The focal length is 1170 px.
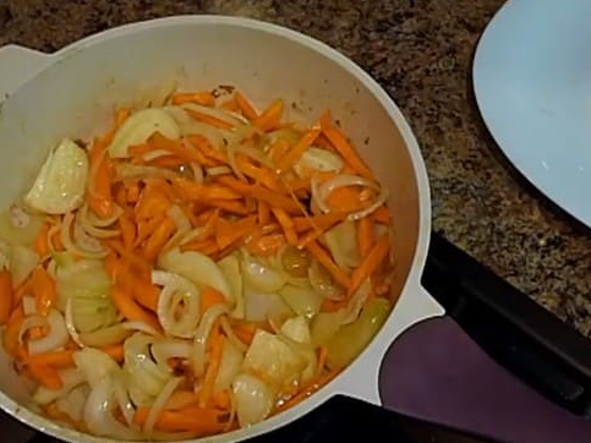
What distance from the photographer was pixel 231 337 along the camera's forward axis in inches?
28.4

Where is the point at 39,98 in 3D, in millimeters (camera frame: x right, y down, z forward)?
(-174, -83, 790)

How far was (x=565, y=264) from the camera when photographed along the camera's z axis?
2.54 feet

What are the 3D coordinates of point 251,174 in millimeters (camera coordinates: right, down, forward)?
(-29, -31, 777)

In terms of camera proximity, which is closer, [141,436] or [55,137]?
[141,436]

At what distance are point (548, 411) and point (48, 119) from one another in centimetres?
40

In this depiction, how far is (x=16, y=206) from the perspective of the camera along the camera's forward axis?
80 cm

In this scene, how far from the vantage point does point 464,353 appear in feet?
2.08

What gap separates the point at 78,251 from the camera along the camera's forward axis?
30.3 inches

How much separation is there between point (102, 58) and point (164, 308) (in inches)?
7.5

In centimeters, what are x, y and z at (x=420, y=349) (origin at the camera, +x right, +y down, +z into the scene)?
(7, 7, 63)

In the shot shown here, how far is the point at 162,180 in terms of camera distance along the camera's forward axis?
0.78 m

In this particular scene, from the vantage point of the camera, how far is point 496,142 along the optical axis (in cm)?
81

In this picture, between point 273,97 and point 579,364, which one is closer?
point 579,364

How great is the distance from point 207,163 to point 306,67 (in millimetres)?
96

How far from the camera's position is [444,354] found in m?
0.63

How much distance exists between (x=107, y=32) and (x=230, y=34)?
0.28 ft

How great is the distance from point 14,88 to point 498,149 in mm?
335

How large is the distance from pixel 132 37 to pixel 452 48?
241 mm

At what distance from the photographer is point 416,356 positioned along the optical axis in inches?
24.7
